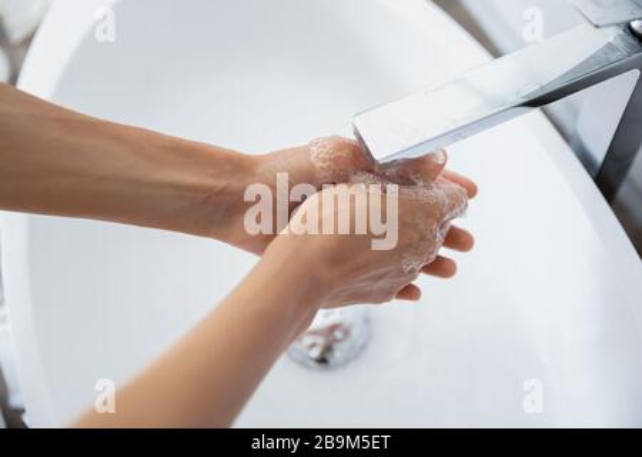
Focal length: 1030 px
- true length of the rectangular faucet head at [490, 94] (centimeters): 16.0
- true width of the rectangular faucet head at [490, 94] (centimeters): 3.2
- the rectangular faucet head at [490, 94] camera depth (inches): 22.4
